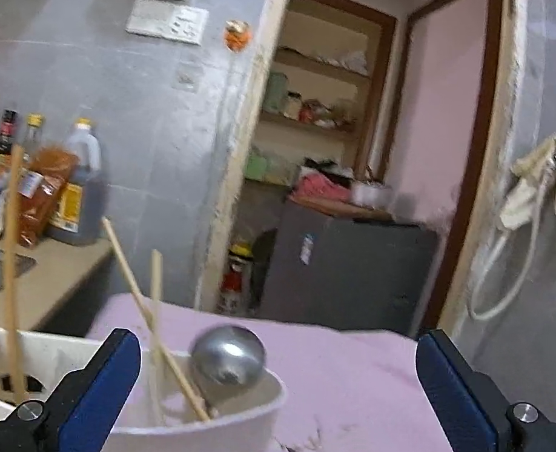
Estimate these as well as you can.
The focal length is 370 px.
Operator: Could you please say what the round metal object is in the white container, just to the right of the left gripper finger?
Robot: A metal ladle or large spoon
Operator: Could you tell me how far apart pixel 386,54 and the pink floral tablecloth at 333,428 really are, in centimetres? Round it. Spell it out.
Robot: Two hundred seventeen centimetres
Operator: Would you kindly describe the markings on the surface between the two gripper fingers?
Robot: It is a pale pinkish-purple surface with scattered dark floral markings.
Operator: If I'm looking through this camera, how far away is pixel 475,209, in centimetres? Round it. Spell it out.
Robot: Ninety-eight centimetres
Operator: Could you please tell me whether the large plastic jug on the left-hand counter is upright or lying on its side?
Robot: Upright
